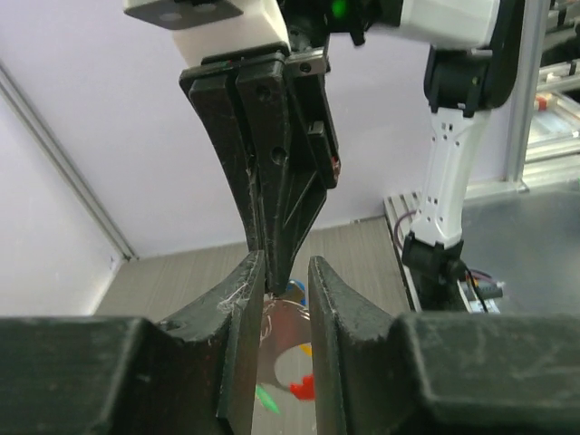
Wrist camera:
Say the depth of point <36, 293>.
Looks like 0.721 meters.

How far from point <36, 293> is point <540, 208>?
My estimate is 1.053 meters.

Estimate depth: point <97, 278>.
Depth: 0.889 meters.

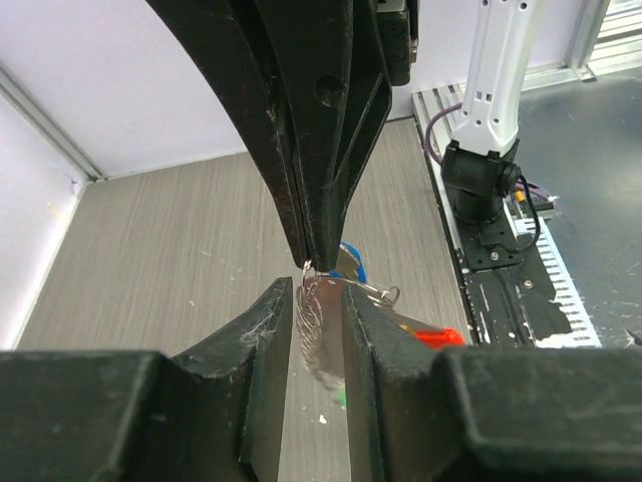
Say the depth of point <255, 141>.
Looks like 0.123 meters.

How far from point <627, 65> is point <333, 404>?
My estimate is 0.754 meters.

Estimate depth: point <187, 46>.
Depth: 0.100 meters.

